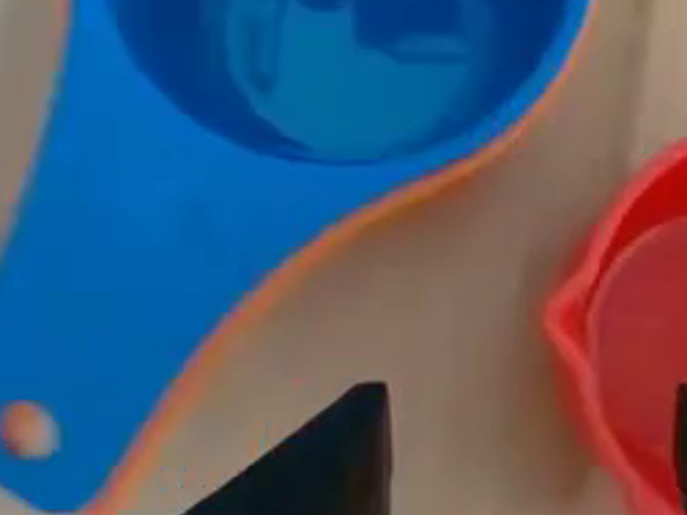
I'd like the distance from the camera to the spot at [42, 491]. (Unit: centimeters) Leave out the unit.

12.8

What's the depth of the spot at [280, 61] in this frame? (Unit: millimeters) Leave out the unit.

174

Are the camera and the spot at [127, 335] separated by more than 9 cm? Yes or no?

Yes

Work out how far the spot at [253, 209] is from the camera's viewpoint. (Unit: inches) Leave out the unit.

4.8

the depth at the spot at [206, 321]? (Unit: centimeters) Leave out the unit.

12.3

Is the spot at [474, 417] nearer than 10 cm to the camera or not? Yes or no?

No

